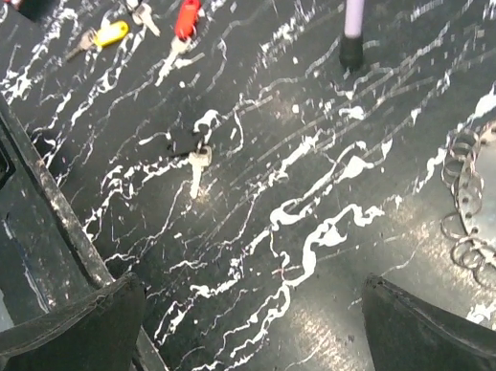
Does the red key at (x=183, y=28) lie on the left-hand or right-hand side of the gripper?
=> left
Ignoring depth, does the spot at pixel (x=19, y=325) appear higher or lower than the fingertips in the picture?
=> lower
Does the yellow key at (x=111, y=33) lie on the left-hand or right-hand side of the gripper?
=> left
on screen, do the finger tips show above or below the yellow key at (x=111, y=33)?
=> below
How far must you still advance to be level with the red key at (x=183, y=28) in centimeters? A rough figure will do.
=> 35
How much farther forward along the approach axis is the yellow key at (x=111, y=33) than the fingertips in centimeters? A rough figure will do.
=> 40
